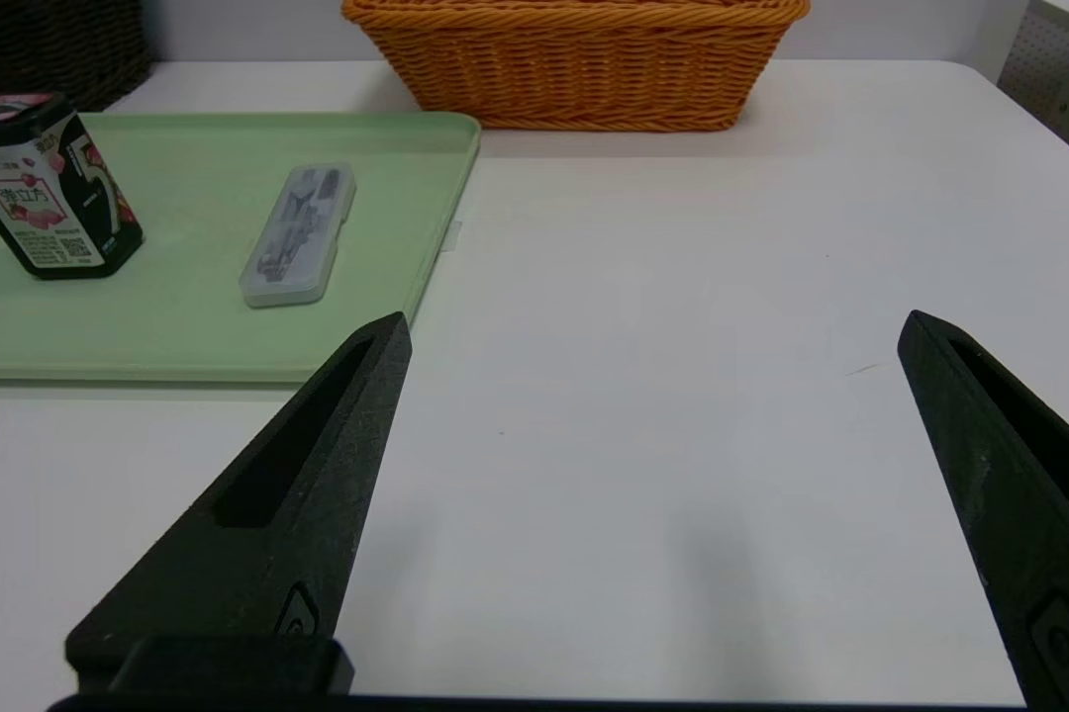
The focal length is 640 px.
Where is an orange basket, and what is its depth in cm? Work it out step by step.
Position in the image: (571, 65)
Edges: (390, 66), (765, 66)
Size in the image = 765 - 390 = 375 px
True size ≈ 24.3 cm
Depth = focal length * true size / size in the image = 640 * 24.3 / 375 = 41.5 cm
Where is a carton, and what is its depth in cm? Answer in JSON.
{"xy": [48, 188], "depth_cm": 28.6}
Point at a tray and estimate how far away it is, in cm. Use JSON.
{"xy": [207, 325], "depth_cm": 29.2}
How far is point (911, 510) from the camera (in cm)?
21.6
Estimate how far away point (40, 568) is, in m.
0.20
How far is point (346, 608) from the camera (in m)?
0.19
